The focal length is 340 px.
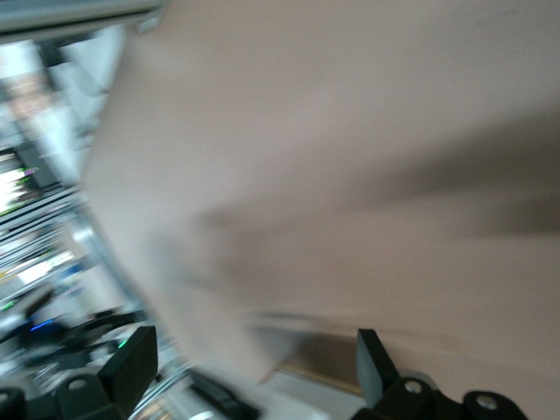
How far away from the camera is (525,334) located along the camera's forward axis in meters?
0.244

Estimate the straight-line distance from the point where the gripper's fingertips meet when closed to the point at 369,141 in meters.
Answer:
0.164

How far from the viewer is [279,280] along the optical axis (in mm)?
460

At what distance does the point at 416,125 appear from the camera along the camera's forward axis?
22.4cm

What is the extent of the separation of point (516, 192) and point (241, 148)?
0.258 metres

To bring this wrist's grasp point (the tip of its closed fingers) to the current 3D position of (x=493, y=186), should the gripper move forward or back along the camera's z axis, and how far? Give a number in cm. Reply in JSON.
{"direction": "forward", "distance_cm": 4.6}

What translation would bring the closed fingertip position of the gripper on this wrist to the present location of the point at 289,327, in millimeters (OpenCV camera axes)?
(21, 117, 351)

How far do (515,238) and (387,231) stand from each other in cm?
9.4

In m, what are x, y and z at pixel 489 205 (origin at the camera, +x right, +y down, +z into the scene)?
(0.134, -0.004, 0.216)

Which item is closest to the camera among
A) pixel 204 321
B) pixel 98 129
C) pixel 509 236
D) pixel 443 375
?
pixel 509 236

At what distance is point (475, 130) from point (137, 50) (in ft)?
1.310

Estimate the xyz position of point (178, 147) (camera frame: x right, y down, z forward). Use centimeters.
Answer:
(-14.5, -8.9, 47.2)

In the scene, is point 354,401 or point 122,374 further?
point 354,401

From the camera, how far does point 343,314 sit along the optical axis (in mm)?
394

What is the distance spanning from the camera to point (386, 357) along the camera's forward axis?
0.123 metres

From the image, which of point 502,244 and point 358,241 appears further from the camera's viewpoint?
point 358,241

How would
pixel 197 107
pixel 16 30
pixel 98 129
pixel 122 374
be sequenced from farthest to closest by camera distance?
1. pixel 98 129
2. pixel 197 107
3. pixel 16 30
4. pixel 122 374

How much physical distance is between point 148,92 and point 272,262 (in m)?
0.284

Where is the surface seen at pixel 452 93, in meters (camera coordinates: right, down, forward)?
(0.101, -0.070, 0.199)

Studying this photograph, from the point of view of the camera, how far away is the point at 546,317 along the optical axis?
22.7cm

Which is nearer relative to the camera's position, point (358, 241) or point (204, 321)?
point (358, 241)

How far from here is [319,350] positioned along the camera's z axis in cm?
48.0

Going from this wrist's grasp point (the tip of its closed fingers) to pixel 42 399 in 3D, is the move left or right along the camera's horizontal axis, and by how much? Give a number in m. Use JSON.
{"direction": "left", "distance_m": 0.064}

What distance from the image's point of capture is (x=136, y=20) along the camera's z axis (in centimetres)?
35.4

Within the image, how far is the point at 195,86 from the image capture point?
373 millimetres

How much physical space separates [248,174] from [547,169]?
0.273 meters

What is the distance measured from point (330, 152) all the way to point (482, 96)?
12.2 centimetres
